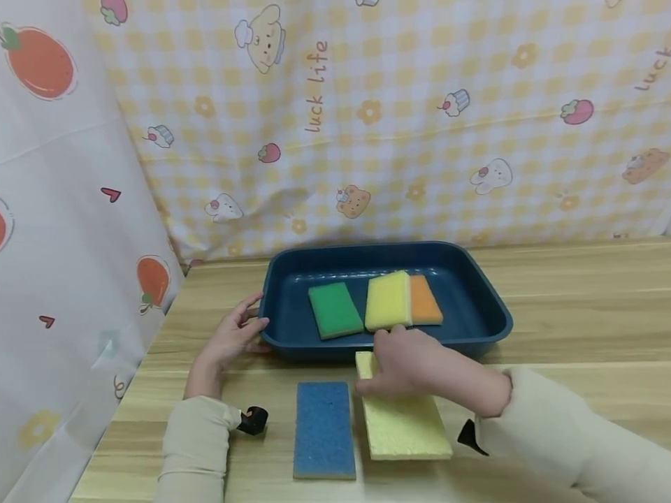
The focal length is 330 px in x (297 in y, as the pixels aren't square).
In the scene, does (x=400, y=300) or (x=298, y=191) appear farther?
(x=298, y=191)

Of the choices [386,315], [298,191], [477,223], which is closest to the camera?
[386,315]

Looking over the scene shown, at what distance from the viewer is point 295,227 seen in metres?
0.657

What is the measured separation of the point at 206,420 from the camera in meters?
0.346

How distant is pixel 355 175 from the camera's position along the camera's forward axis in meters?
0.588

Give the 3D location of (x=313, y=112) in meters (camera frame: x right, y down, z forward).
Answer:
(-0.038, -0.255, 0.536)

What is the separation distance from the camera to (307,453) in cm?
37.1

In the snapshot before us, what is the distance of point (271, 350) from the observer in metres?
0.498

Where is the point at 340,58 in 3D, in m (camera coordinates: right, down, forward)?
(0.007, -0.319, 0.489)

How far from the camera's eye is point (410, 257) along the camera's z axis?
631 millimetres

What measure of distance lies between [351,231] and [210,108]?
33.7cm

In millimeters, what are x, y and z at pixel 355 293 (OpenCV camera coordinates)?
(35, 82, 581)

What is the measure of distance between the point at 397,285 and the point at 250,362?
275mm

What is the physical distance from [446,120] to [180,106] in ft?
1.360

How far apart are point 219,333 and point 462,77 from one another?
0.534m

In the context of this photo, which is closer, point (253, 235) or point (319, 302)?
point (319, 302)

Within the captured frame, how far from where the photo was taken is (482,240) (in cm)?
70.1

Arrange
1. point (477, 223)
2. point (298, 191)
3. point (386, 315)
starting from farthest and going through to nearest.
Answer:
point (477, 223) → point (298, 191) → point (386, 315)

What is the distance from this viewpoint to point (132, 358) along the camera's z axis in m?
0.475

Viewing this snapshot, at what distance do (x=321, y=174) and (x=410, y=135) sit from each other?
0.164 meters

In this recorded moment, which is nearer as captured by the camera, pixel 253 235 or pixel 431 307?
pixel 431 307

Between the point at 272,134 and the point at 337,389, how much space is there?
1.434 ft

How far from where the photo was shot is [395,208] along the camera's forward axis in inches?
24.47
